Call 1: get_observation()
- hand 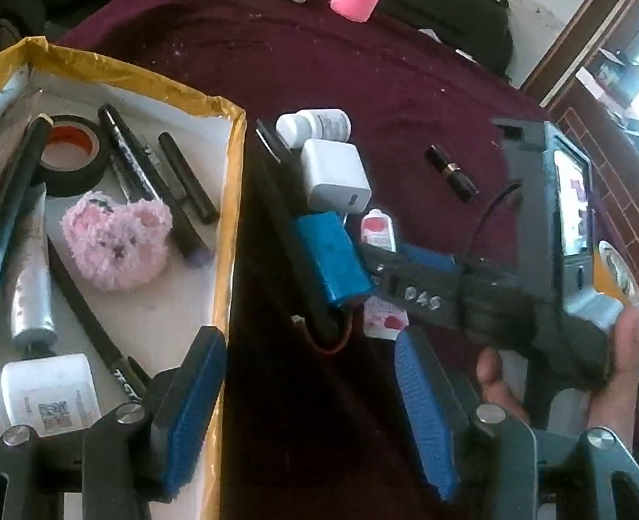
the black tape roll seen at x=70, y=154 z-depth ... 20.9 cm.
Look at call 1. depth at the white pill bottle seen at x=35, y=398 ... 11.5 cm.
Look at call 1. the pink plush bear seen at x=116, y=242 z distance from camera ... 17.6 cm.
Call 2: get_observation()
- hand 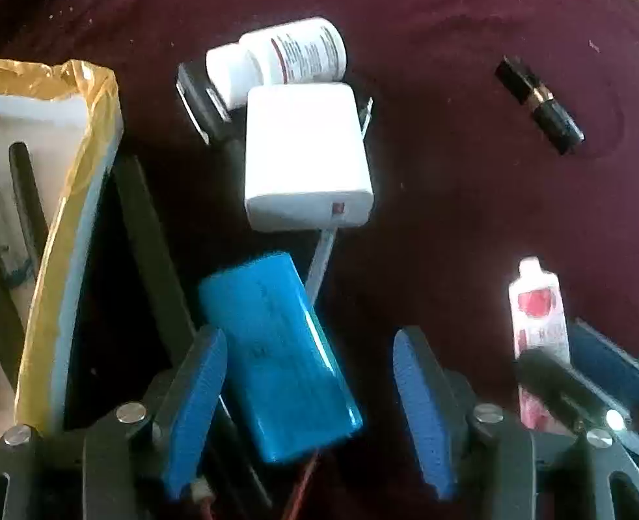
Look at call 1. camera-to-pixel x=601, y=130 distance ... 113.5 cm.
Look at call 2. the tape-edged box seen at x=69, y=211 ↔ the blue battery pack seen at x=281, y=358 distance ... 8.3 cm.
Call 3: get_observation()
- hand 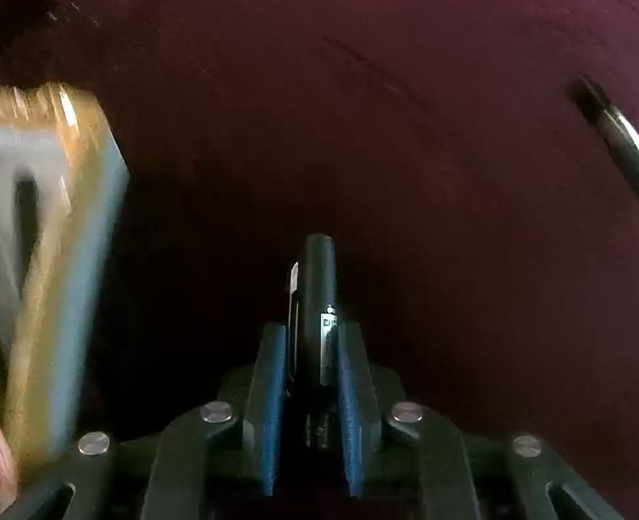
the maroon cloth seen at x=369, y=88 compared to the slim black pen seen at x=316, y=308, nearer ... The slim black pen.
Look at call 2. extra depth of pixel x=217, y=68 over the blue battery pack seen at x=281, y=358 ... 3.2 cm.
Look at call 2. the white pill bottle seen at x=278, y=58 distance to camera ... 15.6 cm.
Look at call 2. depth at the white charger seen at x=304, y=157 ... 14.1 cm.
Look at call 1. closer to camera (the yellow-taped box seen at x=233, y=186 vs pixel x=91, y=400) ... Pixel x=91, y=400.
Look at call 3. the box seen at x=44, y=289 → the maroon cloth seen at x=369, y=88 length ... 14.9 cm.
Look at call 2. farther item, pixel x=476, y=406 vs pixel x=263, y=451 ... Pixel x=263, y=451.
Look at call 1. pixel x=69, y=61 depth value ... 21.8 cm.
